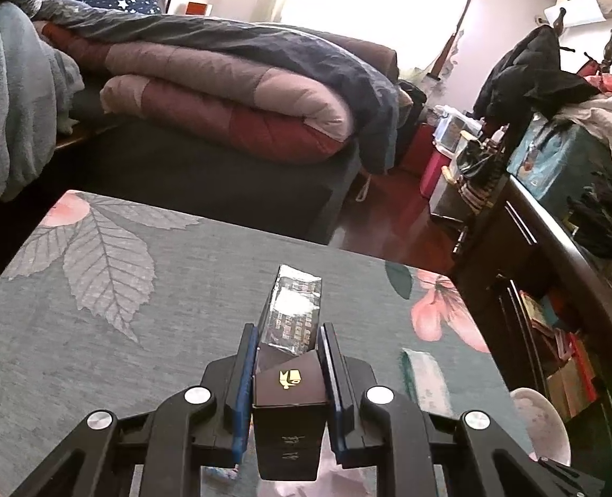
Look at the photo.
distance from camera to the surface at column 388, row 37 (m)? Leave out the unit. 2.479
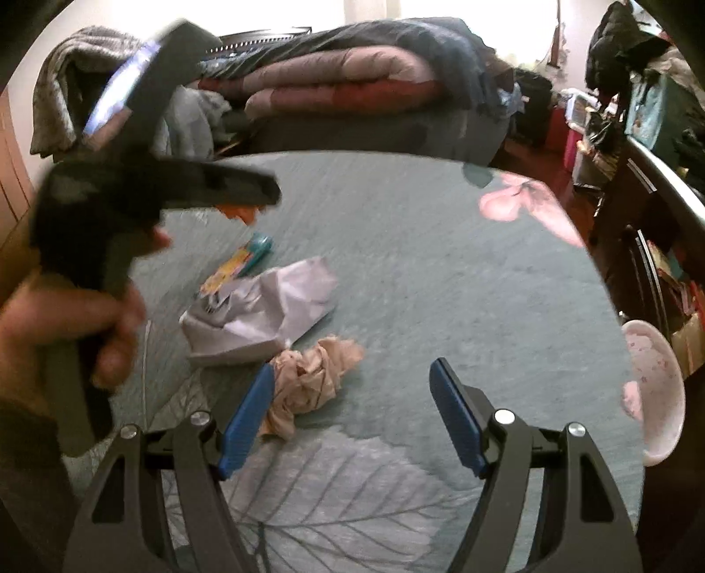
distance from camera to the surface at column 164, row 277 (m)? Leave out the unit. 0.215
